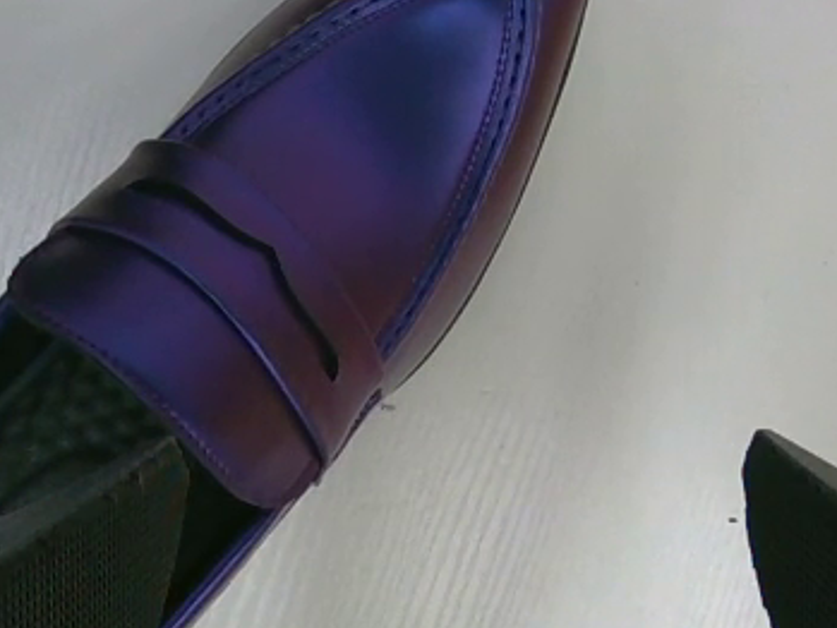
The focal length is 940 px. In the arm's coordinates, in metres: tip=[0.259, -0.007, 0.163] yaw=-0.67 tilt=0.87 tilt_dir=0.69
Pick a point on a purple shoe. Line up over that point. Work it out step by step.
Purple shoe: pixel (336, 216)
Where the gripper would land: (370, 397)
Error right in the image ≈ -0.009 m
Error up in the image ≈ 0.045 m
Image right, in the arm's axes = (cos(yaw), sin(yaw)) = (cos(-0.67), sin(-0.67)) = (0.784, -0.621)
Image up, in the arm's axes = (-sin(yaw), cos(yaw)) = (0.621, 0.784)
Move = error right * image right + error up * image up = -0.009 * (0.784, -0.621) + 0.045 * (0.621, 0.784) = (0.021, 0.041) m
New position = tip + move = (0.259, -0.007) + (0.021, 0.041) = (0.280, 0.034) m
Length of the move = sqrt(0.021^2 + 0.041^2) = 0.046 m
Already lined up (within 0.02 m)? 0.046 >= 0.02, so no
